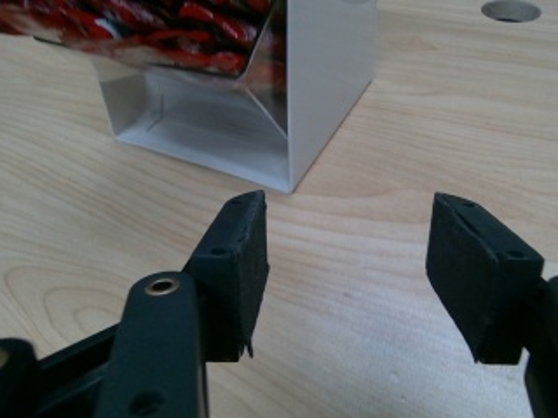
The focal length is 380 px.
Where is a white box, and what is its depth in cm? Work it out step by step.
Position in the image: (218, 124)
Endpoints: (133, 144), (373, 70)
Size in pixels = √((373 − 133)² + (144 − 70)²) = 251 px
True size ≈ 17.0 cm
Distance from the camera = focal length × true size / size in pixels = 380 × 17.0 / 251 = 25.7 cm
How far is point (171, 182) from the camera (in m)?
0.223
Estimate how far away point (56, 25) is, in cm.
14.6
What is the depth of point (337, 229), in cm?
19.0
